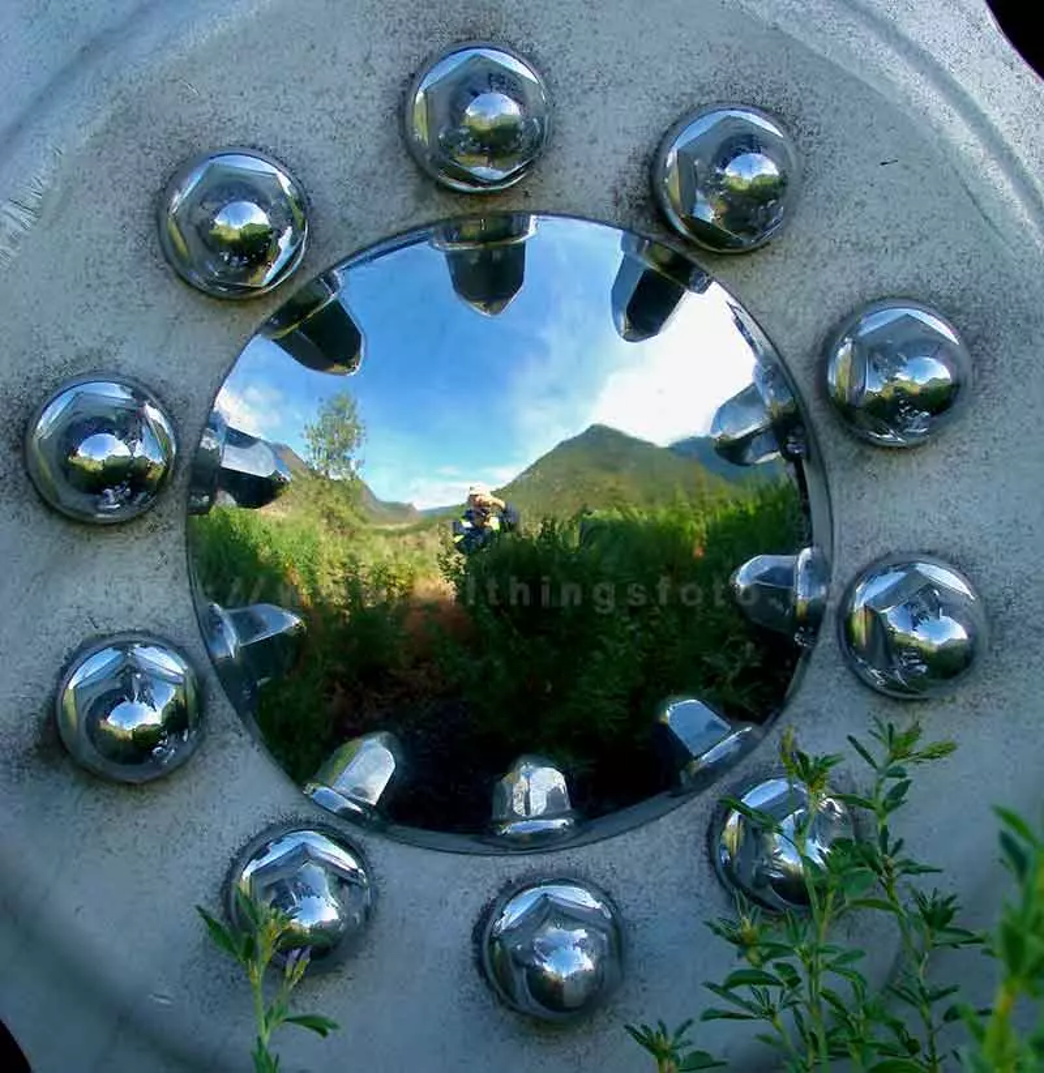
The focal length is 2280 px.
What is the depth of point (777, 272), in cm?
79.9
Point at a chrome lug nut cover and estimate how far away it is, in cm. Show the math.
Pixel: (232, 223)
Opposite edges: (166, 188), (302, 257)
Apparent size = √((302 − 166)² + (257 − 188)²) = 153 px
Physical size ≈ 5.1 cm
Depth = focal length × physical size / apparent size = 2280 × 5.1 / 153 = 76.0 cm
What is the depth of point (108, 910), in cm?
78.5
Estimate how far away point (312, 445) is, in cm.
78.3
